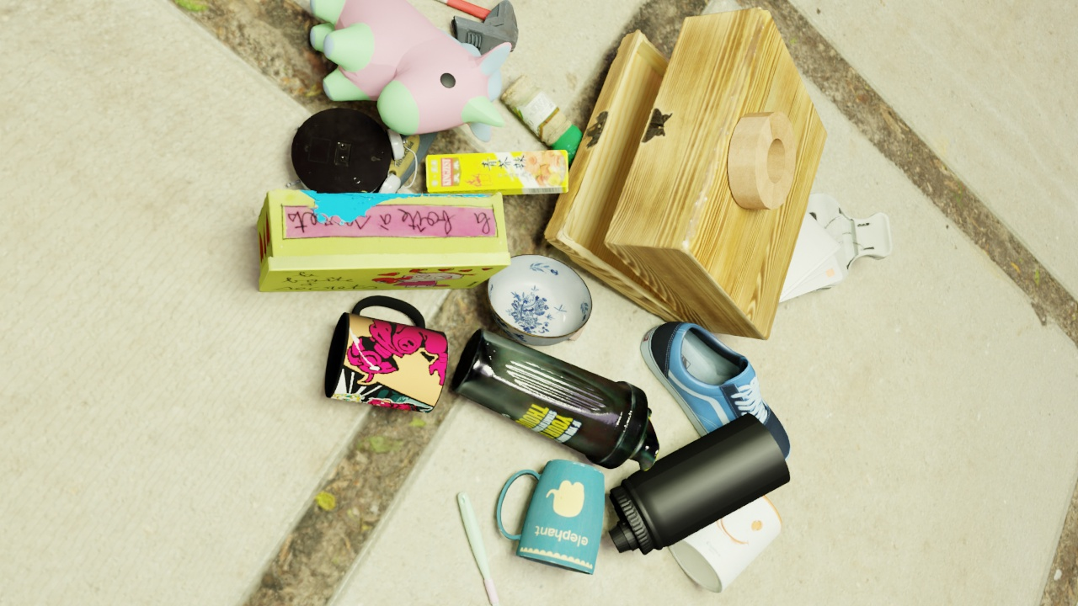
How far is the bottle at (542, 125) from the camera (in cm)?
87.3
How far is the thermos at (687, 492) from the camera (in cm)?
84.4
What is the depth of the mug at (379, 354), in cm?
75.5
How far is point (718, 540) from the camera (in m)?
0.842
